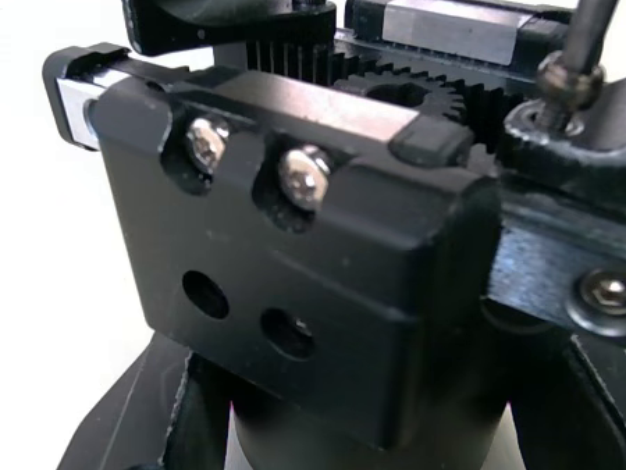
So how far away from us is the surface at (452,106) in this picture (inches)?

2.4in.

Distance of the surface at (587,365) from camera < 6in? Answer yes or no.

Yes.

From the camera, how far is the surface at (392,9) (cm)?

7.2cm.

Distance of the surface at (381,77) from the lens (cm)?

6.6cm.

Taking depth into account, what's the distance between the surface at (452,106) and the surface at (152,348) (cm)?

4.7cm.

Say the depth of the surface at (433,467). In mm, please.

70mm.

